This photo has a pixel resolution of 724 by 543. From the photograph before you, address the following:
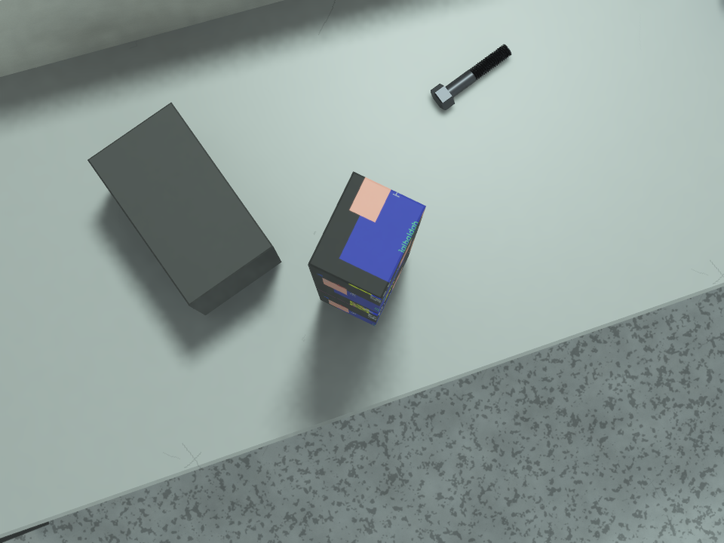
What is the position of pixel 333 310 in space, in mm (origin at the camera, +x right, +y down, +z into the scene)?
(-16, 22, 764)

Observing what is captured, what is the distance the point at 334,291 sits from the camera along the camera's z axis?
64.7cm

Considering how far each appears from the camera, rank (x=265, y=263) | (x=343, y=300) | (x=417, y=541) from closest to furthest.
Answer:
1. (x=343, y=300)
2. (x=265, y=263)
3. (x=417, y=541)

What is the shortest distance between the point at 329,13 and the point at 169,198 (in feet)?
0.529

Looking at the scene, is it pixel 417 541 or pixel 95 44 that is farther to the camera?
pixel 417 541

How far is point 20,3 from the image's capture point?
67.0cm

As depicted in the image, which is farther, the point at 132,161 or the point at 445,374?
the point at 445,374

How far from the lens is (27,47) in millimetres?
739

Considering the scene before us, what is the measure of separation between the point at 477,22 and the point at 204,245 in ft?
0.703

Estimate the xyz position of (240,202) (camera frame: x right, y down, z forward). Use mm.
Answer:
(-61, -35, 693)

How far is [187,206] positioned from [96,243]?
98 mm

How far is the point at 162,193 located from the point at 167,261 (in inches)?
1.37

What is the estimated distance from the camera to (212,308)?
0.753m

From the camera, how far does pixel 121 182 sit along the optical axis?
2.276ft

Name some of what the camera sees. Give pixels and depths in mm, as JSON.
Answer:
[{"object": "bolt", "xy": [468, 78], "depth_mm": 767}]

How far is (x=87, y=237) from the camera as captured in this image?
2.519 ft

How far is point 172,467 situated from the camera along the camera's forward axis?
75.6 cm

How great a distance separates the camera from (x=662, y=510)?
5.294 ft
